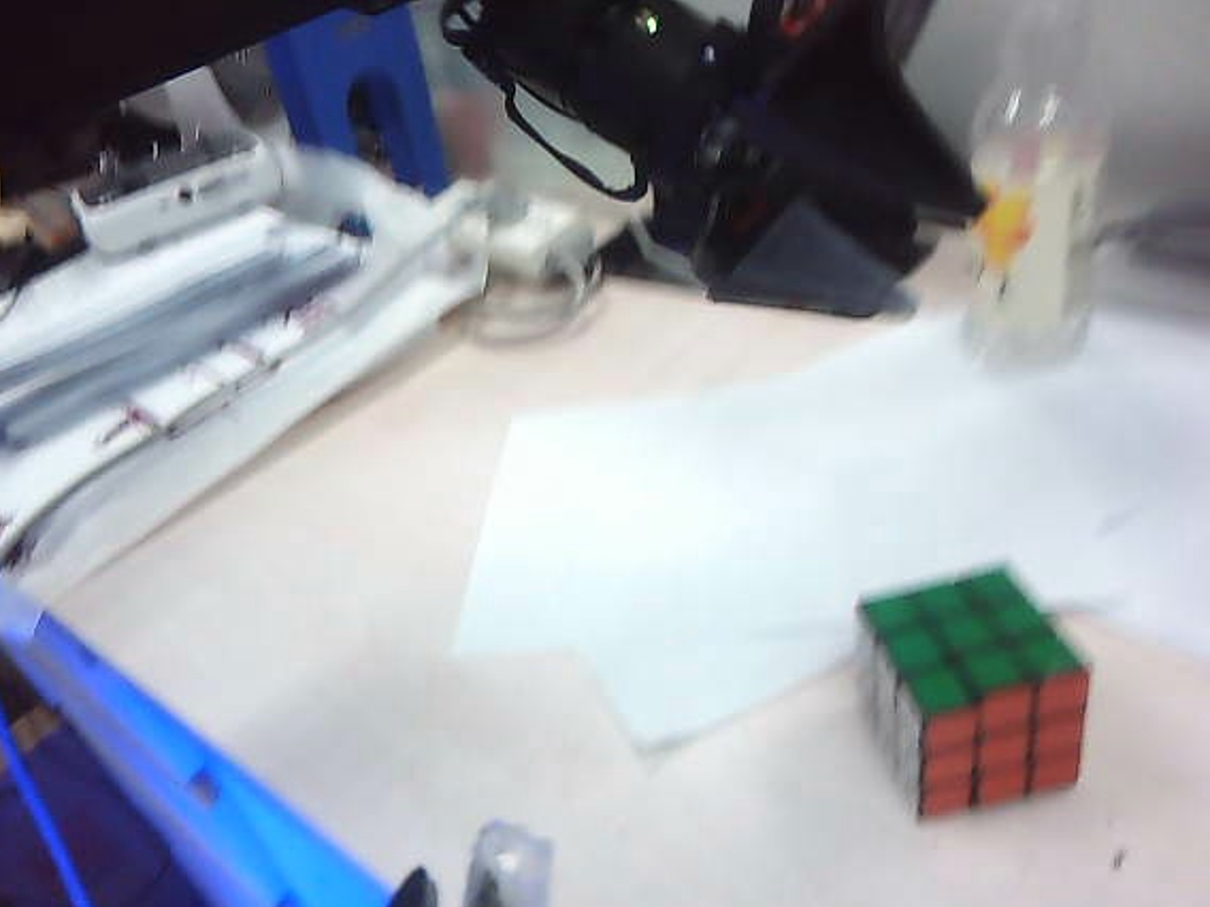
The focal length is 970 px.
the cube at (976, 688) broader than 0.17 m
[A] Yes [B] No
[B]

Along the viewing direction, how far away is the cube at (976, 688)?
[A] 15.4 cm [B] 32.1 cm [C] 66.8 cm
[B]

